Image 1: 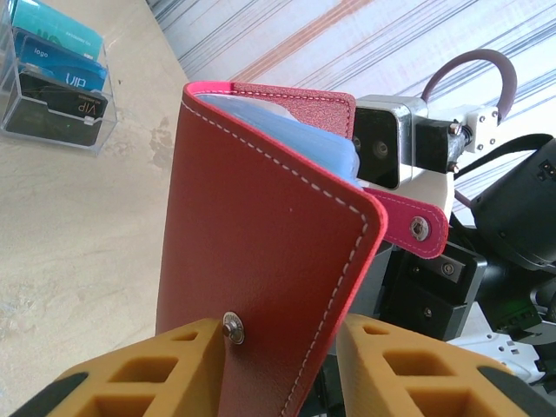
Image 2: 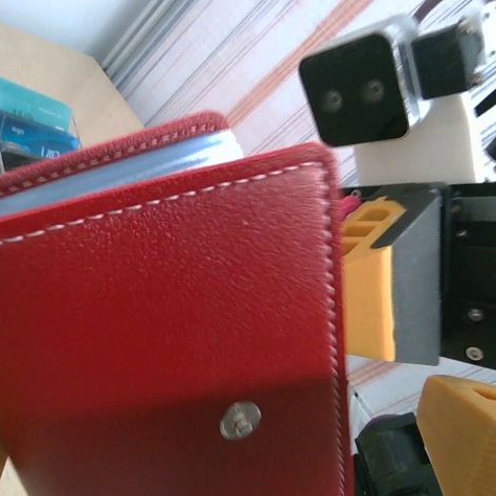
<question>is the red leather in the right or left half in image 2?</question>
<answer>left</answer>
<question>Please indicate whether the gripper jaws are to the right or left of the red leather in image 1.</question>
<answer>left</answer>
